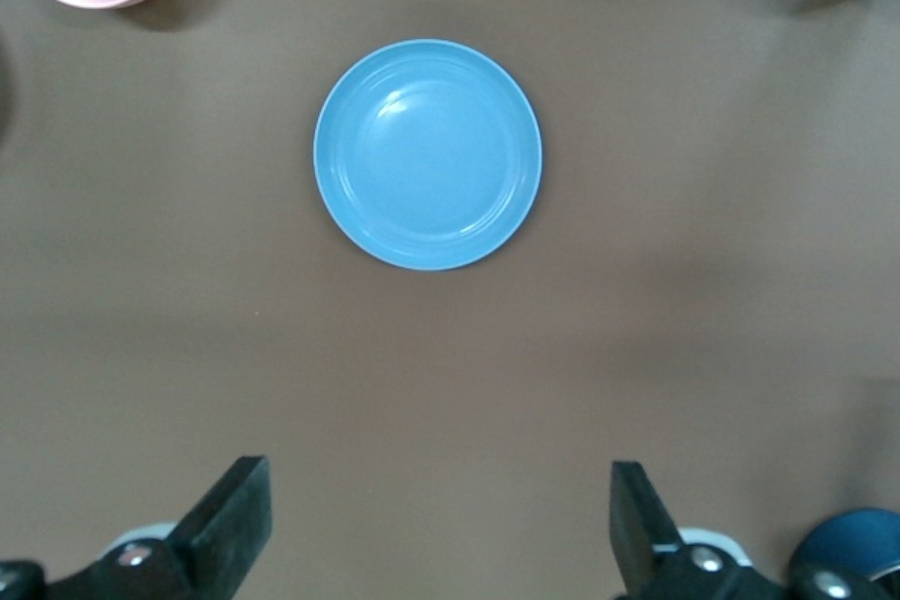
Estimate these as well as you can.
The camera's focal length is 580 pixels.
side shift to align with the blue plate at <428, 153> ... 3.6 cm left
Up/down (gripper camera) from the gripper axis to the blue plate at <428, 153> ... up
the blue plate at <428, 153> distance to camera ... 52.5 cm
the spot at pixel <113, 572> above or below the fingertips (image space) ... below
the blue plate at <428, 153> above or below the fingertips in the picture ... above
